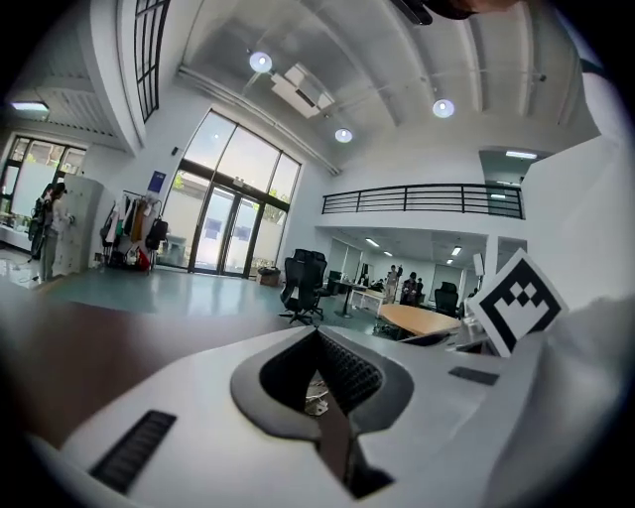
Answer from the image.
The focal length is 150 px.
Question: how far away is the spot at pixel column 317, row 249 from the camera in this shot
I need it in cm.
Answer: 573.5 centimeters

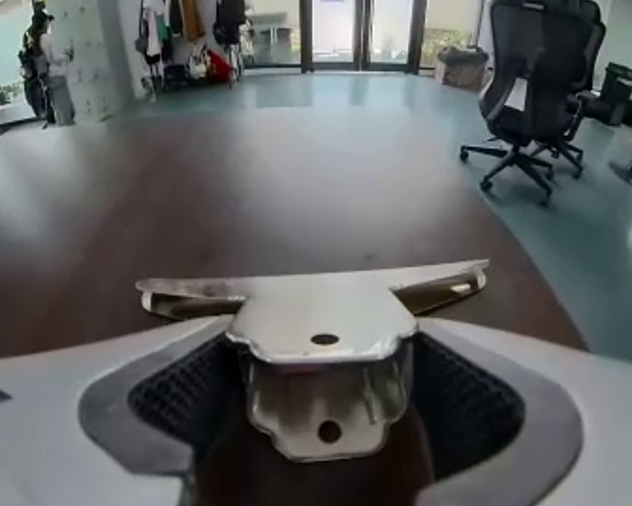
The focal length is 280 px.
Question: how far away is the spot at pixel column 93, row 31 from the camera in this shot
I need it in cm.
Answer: 211.7 centimeters

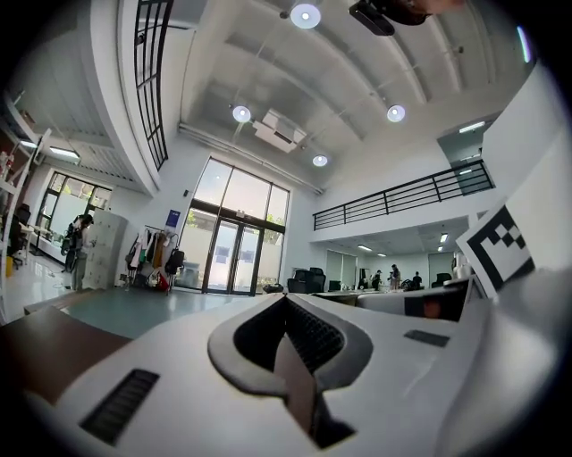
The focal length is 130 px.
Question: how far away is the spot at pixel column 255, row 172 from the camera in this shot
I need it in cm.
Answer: 475.4 centimeters

